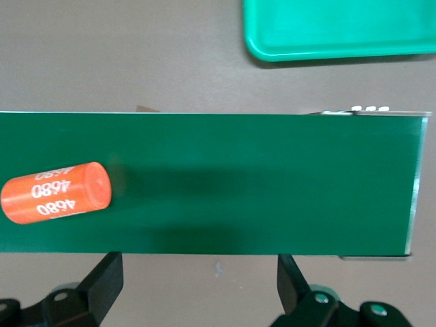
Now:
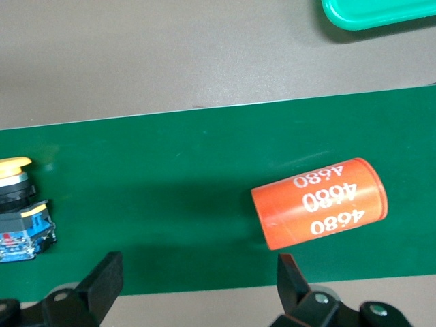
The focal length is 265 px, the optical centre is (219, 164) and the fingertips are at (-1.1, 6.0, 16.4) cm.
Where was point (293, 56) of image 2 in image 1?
[223, 73]
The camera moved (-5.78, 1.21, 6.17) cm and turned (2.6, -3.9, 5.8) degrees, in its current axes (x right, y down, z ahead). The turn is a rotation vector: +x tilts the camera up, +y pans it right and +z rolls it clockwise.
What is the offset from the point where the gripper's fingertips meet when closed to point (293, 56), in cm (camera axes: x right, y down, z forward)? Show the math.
In image 1: (223, 73)
Lens distortion: small
With the camera's turn undone = (223, 73) rotated by (-2.6, 3.9, -5.8) degrees = (232, 85)
Shift in x = 232 - 293 = -61 px
Pixels from centre = 232 - 219 = 13 px
Depth = (focal length * move right - pixels from centre * move ahead) / shift = (265 * (-5.78) - 13 * 6.17) / (-61) = (-1531.7 - 80.21) / (-61) = -1611.91 / (-61) = 26.4 cm
Right of the camera: about 7.5 cm
Down from the camera: about -10.9 cm
Offset = (right, down, depth) - fingertips = (7.5, -10.9, 26.4) - (-1.1, 6.0, 16.4) = (8.6, -16.9, 10.0) cm
Between the fingers? no
